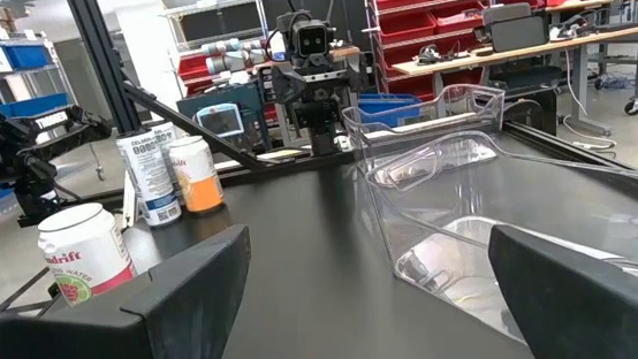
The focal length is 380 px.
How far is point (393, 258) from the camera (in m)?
0.402
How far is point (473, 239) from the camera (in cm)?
40.8
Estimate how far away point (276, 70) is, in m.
0.543
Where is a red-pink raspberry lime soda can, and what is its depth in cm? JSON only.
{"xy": [82, 244], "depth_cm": 33.5}
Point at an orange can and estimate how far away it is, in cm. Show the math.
Location: (189, 152)
Opposite edges: (184, 137), (207, 209)
Size in pixels = √((207 - 184)² + (209 - 137)²) = 76 px
Actual size ≈ 12.5 cm
Depth = focal length · actual size / size in pixels = 380 · 12.5 / 76 = 62.5 cm
